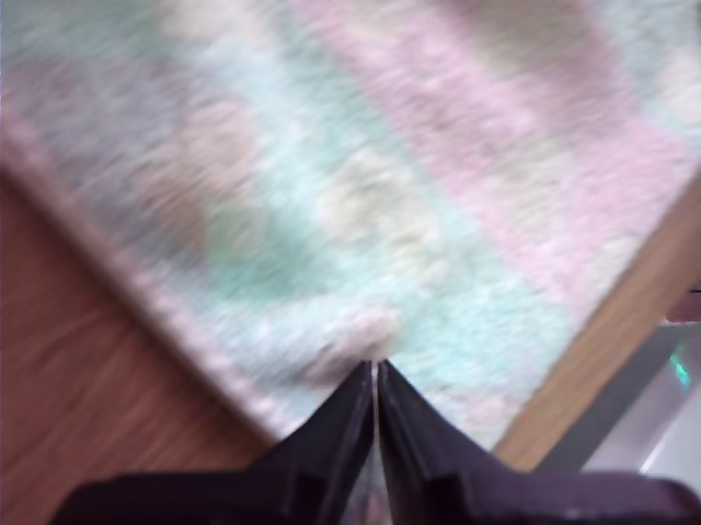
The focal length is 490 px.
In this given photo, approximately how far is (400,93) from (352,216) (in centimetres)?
4.0

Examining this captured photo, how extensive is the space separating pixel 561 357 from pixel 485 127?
79 mm

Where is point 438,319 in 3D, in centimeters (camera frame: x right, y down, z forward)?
(2.4, 1.5, 14.7)

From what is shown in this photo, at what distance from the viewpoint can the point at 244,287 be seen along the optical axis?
0.417 feet

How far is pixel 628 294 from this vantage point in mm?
180

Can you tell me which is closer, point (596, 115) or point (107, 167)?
point (107, 167)

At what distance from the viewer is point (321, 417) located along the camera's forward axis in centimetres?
9.9

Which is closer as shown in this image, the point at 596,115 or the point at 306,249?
the point at 306,249

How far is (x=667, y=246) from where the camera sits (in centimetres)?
18.9

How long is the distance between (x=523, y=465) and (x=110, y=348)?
0.409 ft

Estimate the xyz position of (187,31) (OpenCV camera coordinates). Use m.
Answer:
(-0.042, -0.059, 0.123)

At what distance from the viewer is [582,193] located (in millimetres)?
169

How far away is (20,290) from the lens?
0.111 m

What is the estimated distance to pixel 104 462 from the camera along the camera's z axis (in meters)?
0.117

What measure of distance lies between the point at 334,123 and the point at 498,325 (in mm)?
79

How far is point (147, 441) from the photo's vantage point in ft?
0.394

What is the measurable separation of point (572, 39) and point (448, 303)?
100mm

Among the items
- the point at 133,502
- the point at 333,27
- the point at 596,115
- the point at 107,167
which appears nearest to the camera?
the point at 133,502

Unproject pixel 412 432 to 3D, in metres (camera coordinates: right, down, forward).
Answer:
(0.010, 0.030, 0.092)

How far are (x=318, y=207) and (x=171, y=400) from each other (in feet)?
0.202

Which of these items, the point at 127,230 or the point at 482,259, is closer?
the point at 127,230

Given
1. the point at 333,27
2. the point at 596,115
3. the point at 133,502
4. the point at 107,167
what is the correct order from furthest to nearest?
the point at 596,115
the point at 333,27
the point at 107,167
the point at 133,502

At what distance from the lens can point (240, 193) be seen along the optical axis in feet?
0.418
